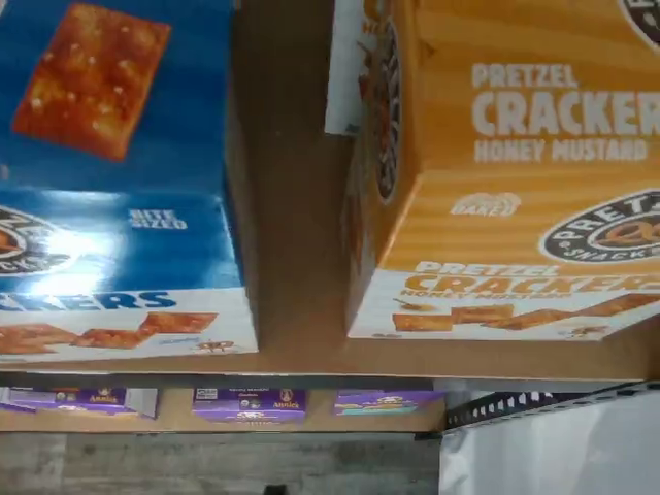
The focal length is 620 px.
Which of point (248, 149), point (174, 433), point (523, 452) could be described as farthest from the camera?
point (174, 433)

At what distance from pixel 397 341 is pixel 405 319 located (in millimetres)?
56

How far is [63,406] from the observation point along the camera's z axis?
30.49 inches

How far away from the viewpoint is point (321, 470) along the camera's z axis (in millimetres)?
1010

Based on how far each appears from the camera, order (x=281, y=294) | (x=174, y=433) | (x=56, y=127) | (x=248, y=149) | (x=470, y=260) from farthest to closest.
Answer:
1. (x=174, y=433)
2. (x=248, y=149)
3. (x=281, y=294)
4. (x=470, y=260)
5. (x=56, y=127)

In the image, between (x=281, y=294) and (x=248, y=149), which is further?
(x=248, y=149)

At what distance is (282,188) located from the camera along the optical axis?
0.367 metres

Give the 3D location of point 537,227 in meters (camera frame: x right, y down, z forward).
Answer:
(0.056, -0.009, 0.176)

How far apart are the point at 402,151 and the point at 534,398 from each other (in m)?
0.518

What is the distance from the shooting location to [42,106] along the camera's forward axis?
0.135 metres

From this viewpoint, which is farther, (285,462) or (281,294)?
(285,462)

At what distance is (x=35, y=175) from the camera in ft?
0.440

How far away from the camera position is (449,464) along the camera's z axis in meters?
0.979

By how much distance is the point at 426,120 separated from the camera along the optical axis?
0.475 ft

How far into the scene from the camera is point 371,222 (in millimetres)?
224

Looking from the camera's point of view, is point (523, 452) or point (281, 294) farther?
point (523, 452)

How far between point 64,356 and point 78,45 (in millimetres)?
208

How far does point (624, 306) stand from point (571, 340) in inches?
3.30

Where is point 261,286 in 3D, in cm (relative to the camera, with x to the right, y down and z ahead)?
(-4.4, 1.5, 34.8)

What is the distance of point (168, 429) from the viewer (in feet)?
3.128

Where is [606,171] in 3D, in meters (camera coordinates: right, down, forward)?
(0.063, -0.020, 0.147)

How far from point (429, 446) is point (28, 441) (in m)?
0.644

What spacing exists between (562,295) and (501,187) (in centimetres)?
11.3
